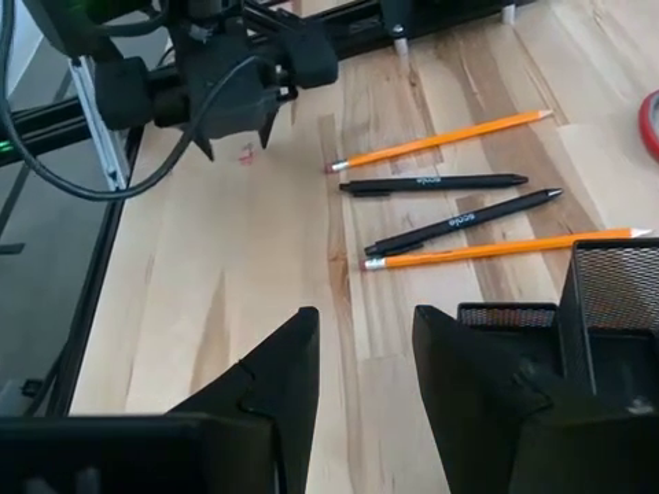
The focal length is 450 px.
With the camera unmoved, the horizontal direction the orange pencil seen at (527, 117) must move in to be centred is left.
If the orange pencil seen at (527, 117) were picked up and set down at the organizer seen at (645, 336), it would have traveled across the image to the right.
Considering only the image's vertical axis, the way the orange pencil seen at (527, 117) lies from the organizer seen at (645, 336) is up.
